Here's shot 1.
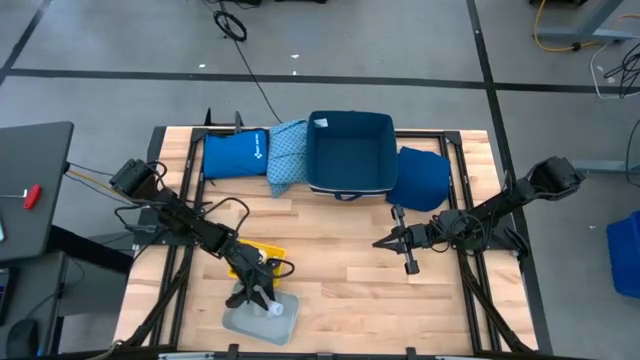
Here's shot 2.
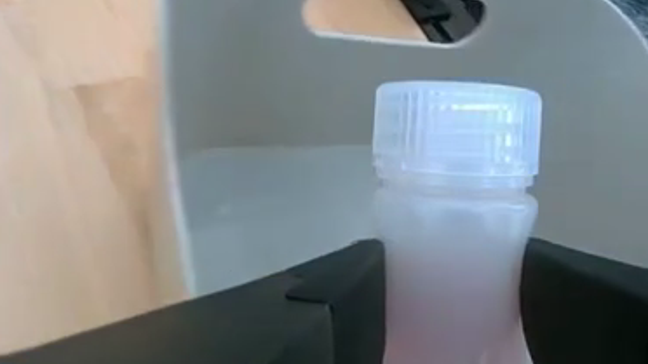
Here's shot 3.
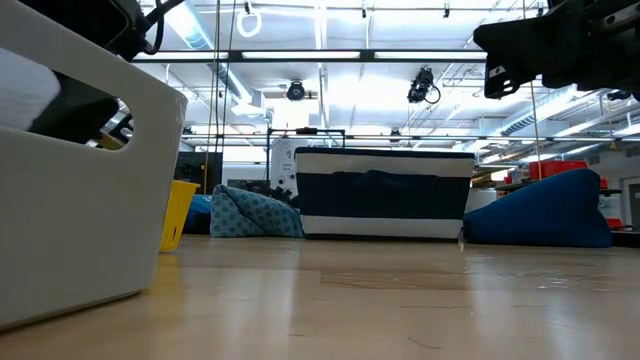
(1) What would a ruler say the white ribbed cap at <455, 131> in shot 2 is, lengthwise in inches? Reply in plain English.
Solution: The overall length of the white ribbed cap at <455, 131> in shot 2 works out to 1.1 inches.
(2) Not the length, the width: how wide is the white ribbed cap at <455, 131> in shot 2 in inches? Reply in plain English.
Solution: The white ribbed cap at <455, 131> in shot 2 has a width of 0.6 inches.
